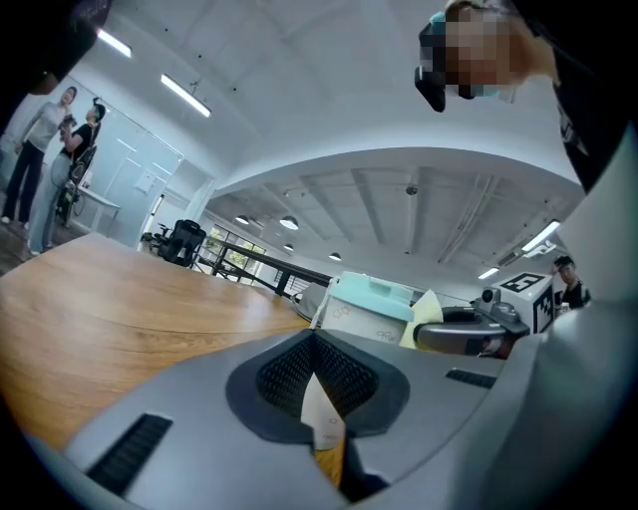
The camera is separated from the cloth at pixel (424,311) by 0.15 metres.
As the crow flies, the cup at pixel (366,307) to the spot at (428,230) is 5.63 metres.
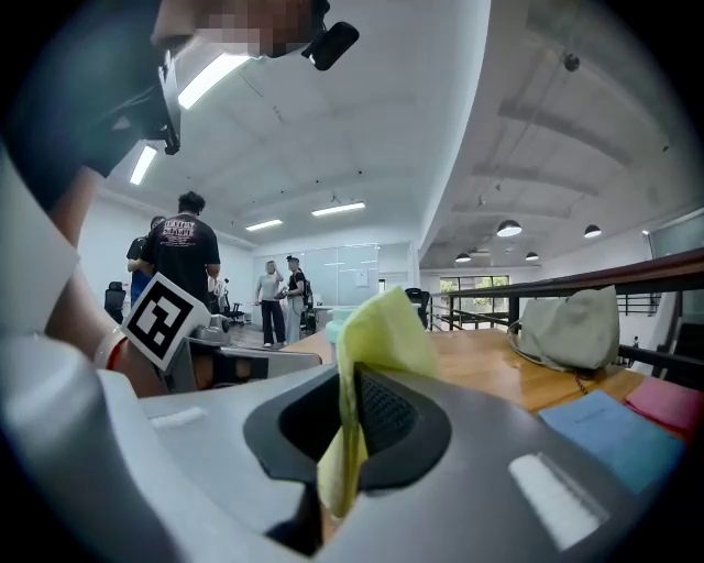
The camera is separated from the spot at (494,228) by 4.85 metres.
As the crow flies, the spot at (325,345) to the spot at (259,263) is 5.75 metres.
